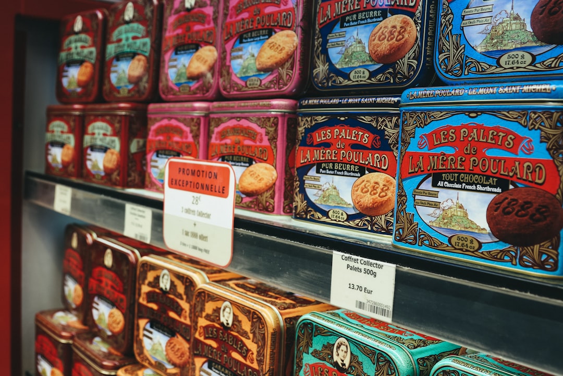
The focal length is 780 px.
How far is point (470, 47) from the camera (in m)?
0.901
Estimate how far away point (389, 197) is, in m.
0.959
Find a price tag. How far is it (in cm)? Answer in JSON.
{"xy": [199, 209], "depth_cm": 111.2}
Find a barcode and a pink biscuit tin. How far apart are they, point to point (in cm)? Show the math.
Barcode: pixel (373, 309), depth ~ 87.5 cm
Pink biscuit tin: pixel (257, 151), depth ~ 112.6 cm
Difference in the image plane ~ 23.5 cm
Depth difference = 112.6 - 87.5 = 25.1 cm
Straight-line distance = sqrt(difference in the image plane**2 + depth difference**2) = sqrt(23.5**2 + 25.1**2) = 34.4 cm
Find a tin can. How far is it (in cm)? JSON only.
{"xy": [347, 162], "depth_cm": 100.2}
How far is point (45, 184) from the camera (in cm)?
158.8
